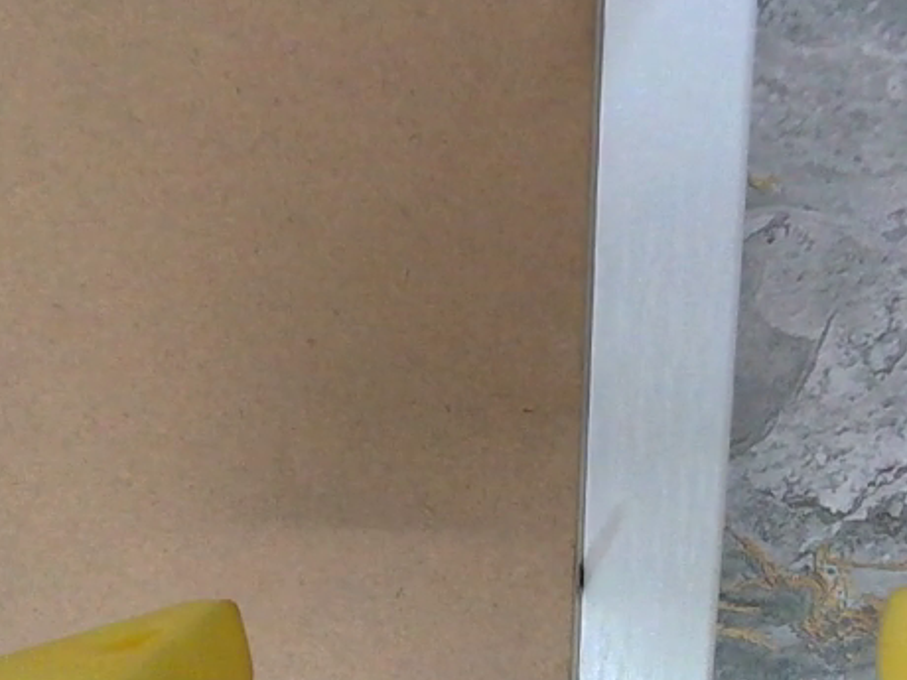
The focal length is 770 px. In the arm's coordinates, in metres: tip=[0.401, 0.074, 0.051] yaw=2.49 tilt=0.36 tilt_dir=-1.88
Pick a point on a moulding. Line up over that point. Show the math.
Moulding: at (665, 261)
Where the gripper would land: (573, 589)
Offset right in the image ~ 0.013 m
Offset up in the image ~ 0.044 m
Image right, in the arm's axes = (cos(yaw), sin(yaw)) = (cos(2.49), sin(2.49)) = (-0.795, 0.606)
Image up, in the arm's axes = (-sin(yaw), cos(yaw)) = (-0.606, -0.795)
Move = offset right * image right + offset up * image up = 0.013 * (-0.795, 0.606) + 0.044 * (-0.606, -0.795) = (-0.037, -0.027) m
Target = tip + move = (0.401, 0.074) + (-0.037, -0.027) = (0.364, 0.047) m
Length of the move = sqrt((-0.037)**2 + (-0.027)**2) = 0.046 m
Lined up to begin with (within 0.02 m)? 0.046 >= 0.02, so no
